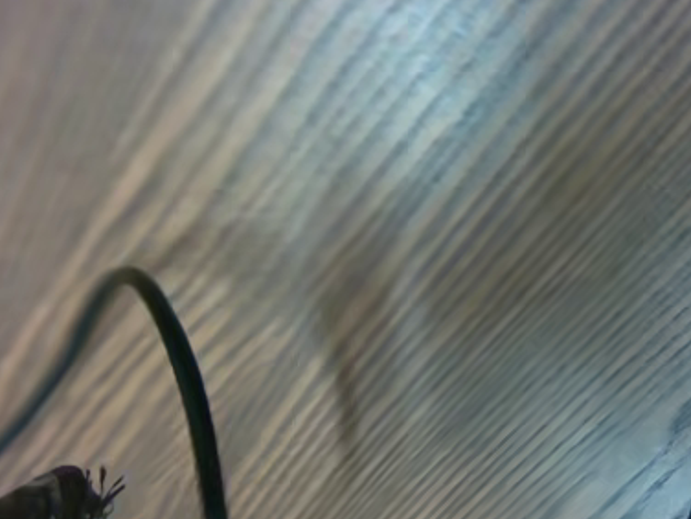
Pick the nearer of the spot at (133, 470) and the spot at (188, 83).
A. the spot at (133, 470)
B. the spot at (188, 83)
B. the spot at (188, 83)
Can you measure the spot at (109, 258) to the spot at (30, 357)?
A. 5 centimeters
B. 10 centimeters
A. 5 centimeters
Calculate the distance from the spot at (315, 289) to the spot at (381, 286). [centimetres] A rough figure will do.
2 centimeters
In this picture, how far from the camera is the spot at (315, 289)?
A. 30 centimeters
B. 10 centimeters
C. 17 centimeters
C. 17 centimeters
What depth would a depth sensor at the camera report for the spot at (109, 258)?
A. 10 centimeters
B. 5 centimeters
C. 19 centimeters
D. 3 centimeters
C. 19 centimeters
